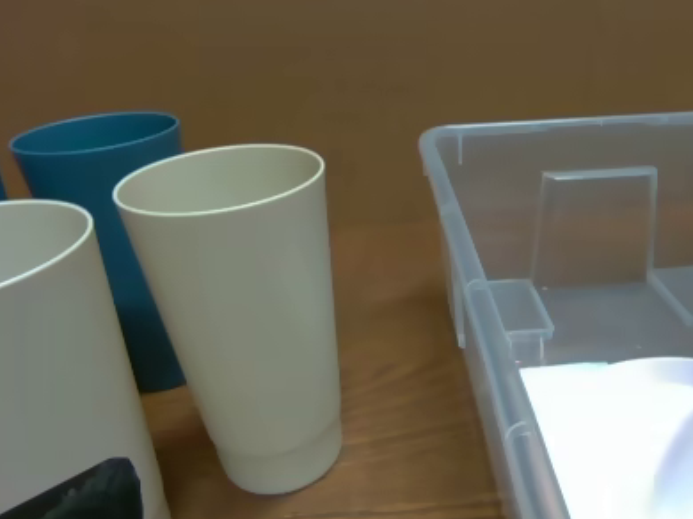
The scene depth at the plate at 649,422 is 31.8 cm.
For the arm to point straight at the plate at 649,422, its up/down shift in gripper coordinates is 13.6 cm down.
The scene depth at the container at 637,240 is 47.0 cm.
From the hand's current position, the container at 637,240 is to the right.
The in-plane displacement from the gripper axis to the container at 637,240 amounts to 16.9 cm to the right and 10.3 cm down.
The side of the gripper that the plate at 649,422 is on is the right.
